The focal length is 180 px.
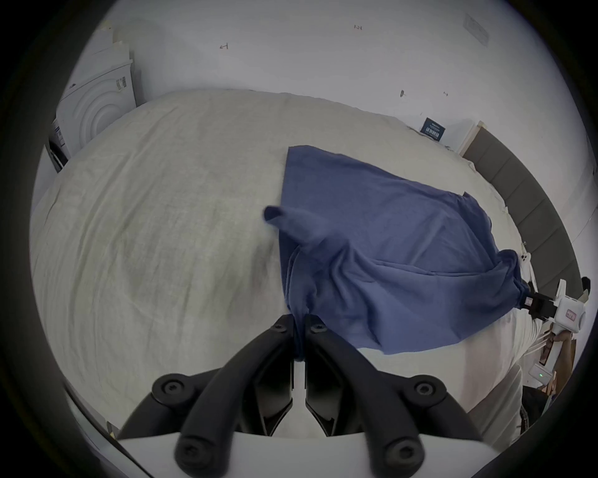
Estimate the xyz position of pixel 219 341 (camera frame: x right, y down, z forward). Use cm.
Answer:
(-7.3, 9.4, 13.4)

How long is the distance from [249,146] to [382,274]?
31.0cm

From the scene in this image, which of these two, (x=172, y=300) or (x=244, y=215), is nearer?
(x=172, y=300)

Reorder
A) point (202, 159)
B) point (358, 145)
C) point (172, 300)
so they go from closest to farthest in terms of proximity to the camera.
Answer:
1. point (172, 300)
2. point (202, 159)
3. point (358, 145)

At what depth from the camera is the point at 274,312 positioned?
0.522 feet

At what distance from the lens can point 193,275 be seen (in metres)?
0.162

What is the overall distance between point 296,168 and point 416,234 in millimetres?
222

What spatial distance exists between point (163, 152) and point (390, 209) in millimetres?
441

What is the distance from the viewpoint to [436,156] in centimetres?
52.8

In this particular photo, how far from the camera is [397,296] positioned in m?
0.184

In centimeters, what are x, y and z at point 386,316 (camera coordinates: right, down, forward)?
(9.2, 8.2, 16.2)

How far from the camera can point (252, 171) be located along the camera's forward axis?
25.8 cm

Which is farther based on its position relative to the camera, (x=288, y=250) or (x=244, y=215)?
(x=244, y=215)

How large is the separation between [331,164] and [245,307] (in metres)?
0.266

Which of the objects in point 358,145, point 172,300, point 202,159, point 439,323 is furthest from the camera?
point 358,145

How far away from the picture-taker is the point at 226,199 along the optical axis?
0.724 ft

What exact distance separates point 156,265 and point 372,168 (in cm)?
37.8

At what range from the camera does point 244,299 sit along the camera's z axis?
0.526 ft

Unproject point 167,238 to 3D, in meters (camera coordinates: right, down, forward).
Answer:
(-0.159, -0.001, 0.175)

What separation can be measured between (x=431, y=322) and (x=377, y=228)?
0.151m

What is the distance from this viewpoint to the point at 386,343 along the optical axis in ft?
0.502

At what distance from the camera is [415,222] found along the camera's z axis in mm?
259
